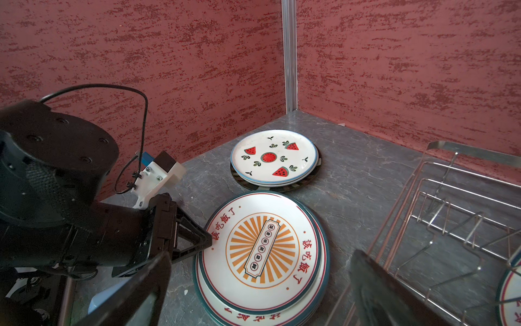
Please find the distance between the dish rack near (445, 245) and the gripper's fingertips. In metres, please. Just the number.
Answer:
0.341
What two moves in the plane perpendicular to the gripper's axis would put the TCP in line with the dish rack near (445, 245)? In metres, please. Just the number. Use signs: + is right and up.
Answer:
(0.284, -0.143)
